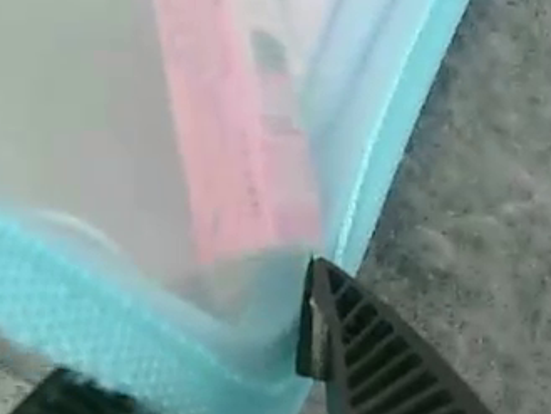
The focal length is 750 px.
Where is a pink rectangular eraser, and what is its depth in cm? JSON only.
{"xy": [245, 146], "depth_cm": 16.3}
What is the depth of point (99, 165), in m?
0.158
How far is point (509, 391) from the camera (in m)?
0.182
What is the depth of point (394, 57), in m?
0.166
